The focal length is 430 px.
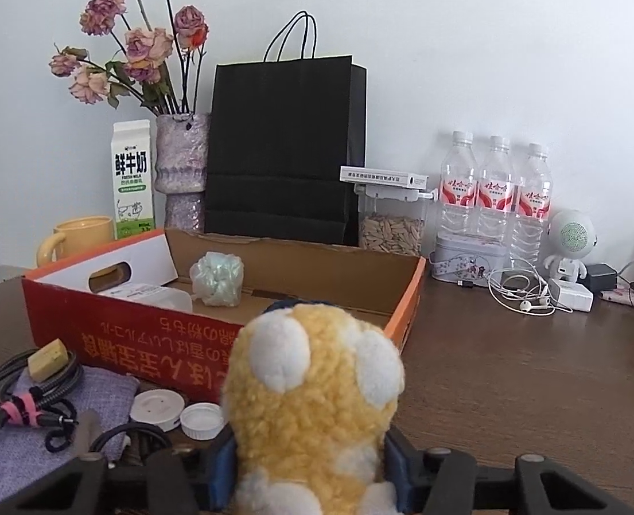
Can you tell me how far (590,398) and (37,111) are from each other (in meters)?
1.348

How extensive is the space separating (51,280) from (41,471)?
0.232 m

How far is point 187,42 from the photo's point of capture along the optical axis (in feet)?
2.007

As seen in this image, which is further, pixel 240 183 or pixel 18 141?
pixel 18 141

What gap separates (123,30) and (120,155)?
39.6cm

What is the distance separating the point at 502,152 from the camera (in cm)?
63.8

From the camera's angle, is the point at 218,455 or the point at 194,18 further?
the point at 194,18

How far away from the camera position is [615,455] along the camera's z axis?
228 mm

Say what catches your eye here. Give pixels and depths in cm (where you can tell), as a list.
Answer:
- fluffy yellow-and-white plush toy (317, 421): 10.0 cm
- pale green ball (218, 279): 44.8 cm
- brown table (541, 375): 34.3 cm
- purple pouch (29, 460): 18.1 cm
- open red cardboard box (220, 343): 25.6 cm
- coiled cable (24, 392)

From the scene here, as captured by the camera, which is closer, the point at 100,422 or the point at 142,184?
the point at 100,422

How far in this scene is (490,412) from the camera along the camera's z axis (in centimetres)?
28.7

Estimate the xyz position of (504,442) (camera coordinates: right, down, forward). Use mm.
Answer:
(129, 121, 250)

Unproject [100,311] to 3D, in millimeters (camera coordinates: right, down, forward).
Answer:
(-161, 35, 287)

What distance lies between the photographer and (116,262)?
1.455 ft

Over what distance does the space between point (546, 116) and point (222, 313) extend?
600 mm

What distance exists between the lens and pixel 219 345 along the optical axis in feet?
0.842

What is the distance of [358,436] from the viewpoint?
0.331 feet

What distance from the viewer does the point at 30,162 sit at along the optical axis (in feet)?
3.364
